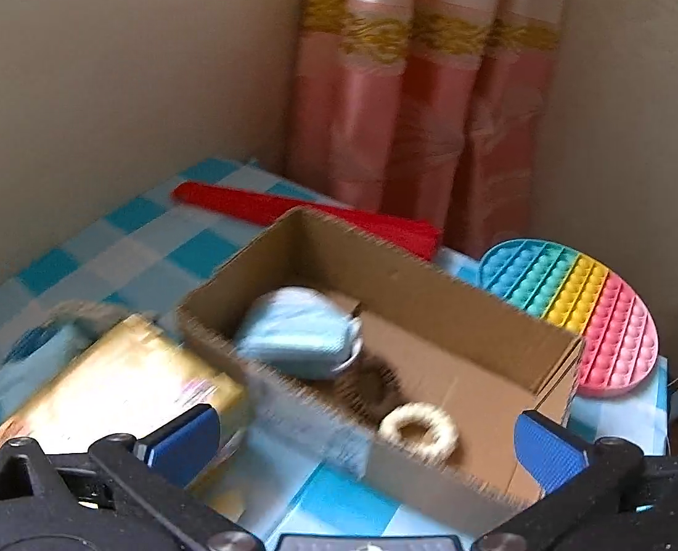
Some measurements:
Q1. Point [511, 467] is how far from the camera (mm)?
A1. Depth: 263 mm.

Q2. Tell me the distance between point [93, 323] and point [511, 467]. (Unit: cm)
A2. 29.2 cm or so.

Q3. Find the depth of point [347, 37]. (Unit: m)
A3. Roughly 0.446 m.

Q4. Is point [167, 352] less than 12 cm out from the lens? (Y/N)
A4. N.

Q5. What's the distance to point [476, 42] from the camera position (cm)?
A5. I'd estimate 48.8 cm.

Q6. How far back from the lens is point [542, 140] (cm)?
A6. Depth: 93.5 cm.

